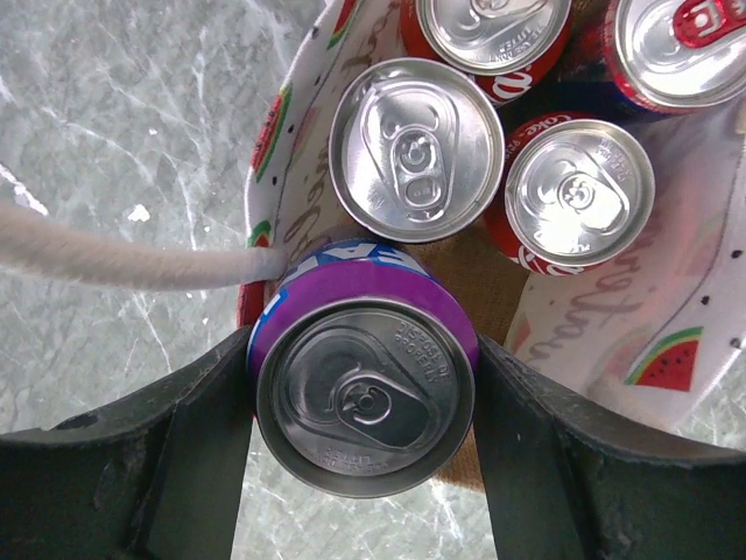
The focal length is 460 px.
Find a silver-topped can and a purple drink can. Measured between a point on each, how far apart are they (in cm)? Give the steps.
Silver-topped can: pixel (415, 139), depth: about 13.7 cm
Purple drink can: pixel (364, 349), depth: about 11.4 cm
Gap in the image plane: about 6.1 cm
Depth gap = 13.7 - 11.4 = 2.3 cm
Straight-line distance = sqrt(gap in the image plane^2 + depth gap^2) = sqrt(6.1^2 + 2.3^2) = 6.5 cm
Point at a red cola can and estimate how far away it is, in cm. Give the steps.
Pixel: (506, 43)
Opposite edges: (408, 53), (561, 53)
Apparent size = 561 - 408 = 153 px
Real size: about 5.6 cm
Depth = focal length * real size / apparent size = 460 * 5.6 / 153 = 16.8 cm
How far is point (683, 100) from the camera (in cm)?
14.4
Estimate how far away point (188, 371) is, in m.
0.102
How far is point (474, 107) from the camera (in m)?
0.135
